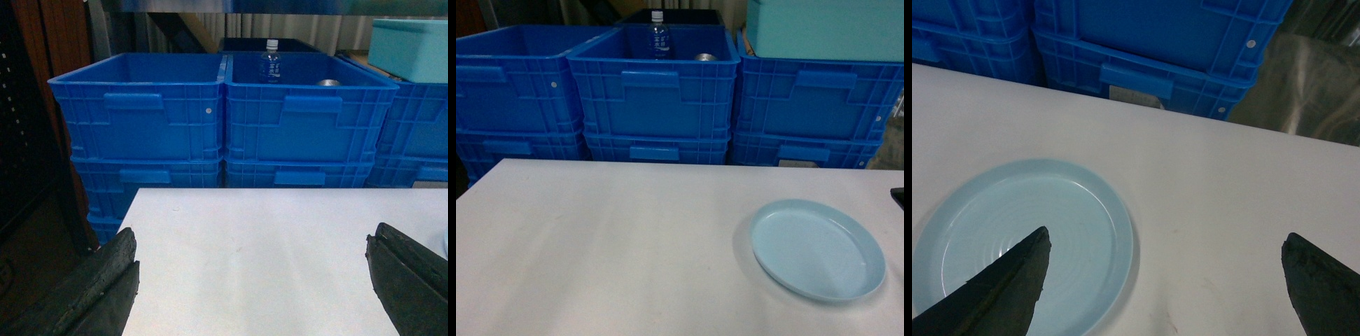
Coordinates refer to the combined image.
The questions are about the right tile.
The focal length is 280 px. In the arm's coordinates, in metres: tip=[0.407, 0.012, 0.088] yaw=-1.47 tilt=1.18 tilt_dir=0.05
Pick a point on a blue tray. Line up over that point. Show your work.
Blue tray: at (1062, 217)
Where the gripper would land: (1122, 321)
Offset right in the image ≈ -0.065 m
Offset up in the image ≈ 0.091 m
Image right, in the arm's axes = (cos(yaw), sin(yaw)) = (cos(-1.47), sin(-1.47)) = (0.101, -0.995)
Image up, in the arm's axes = (-sin(yaw), cos(yaw)) = (0.995, 0.101)
Move = offset right · image right + offset up · image up = -0.065 · (0.101, -0.995) + 0.091 · (0.995, 0.101) = (0.084, 0.074) m
New position = tip + move = (0.407, 0.012) + (0.084, 0.074) = (0.491, 0.086) m
Distance to move = √(0.084² + 0.074²) = 0.112 m
Lined up already (within 0.02 m)? 0.112 ≥ 0.02, so no
